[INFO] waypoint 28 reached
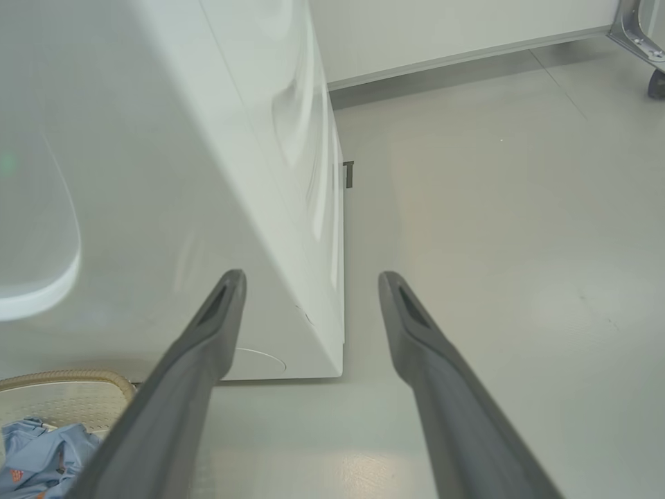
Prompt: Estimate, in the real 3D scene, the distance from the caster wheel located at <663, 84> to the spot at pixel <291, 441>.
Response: about 77.6 centimetres

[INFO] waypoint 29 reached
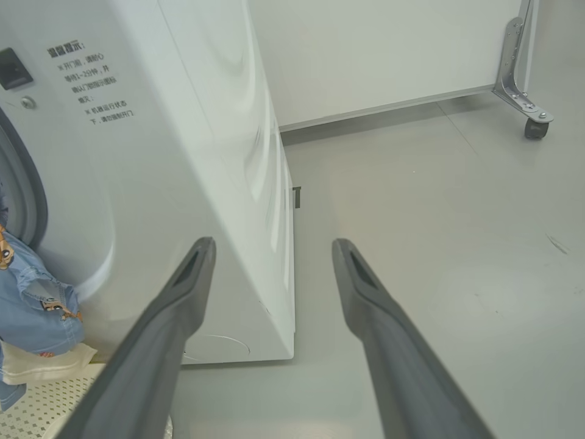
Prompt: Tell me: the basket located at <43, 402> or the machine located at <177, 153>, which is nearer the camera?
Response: the machine

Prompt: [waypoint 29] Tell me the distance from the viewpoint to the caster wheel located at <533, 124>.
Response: about 67.9 centimetres

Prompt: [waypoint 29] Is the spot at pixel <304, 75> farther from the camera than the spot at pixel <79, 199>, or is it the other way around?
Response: the spot at pixel <304, 75>

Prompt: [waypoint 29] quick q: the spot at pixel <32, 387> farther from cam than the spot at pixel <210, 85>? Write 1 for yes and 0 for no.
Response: 1

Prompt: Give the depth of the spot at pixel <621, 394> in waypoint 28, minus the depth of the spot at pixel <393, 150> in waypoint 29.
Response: -40.7 centimetres

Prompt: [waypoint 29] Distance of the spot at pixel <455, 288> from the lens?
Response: about 48.6 centimetres

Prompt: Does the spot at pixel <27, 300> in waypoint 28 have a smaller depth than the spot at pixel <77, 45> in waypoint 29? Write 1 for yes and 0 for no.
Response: 0

